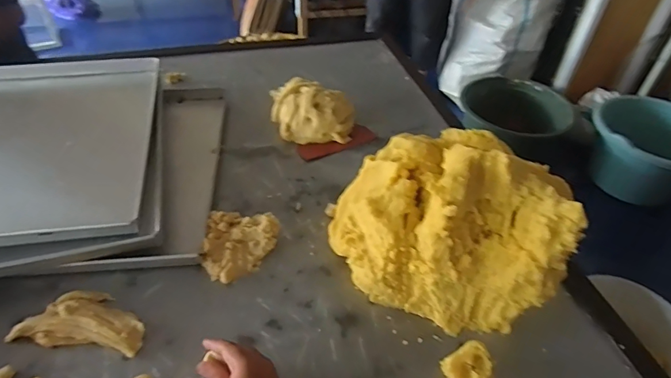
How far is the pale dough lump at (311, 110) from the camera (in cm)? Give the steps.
Edges: (270, 112), (354, 111)
True span ≈ 18.5 cm
Span in pixels = √((354 − 270)² + (112 − 111)²) = 84 px
Focal length ≈ 430 px
Depth = focal length × true span / span in pixels = 430 × 18.5 / 84 = 94.7 cm
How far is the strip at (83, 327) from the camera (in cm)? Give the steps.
Edges: (11, 329), (142, 345)
True span ≈ 18.3 cm
Span in pixels = √((142 − 11)² + (345 − 329)²) = 132 px
Depth = focal length × true span / span in pixels = 430 × 18.3 / 132 = 59.6 cm
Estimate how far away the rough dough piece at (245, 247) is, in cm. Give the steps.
Edges: (203, 243), (276, 243)
True span ≈ 11.7 cm
Span in pixels = 276 − 203 = 73 px
Depth = focal length × true span / span in pixels = 430 × 11.7 / 73 = 68.9 cm
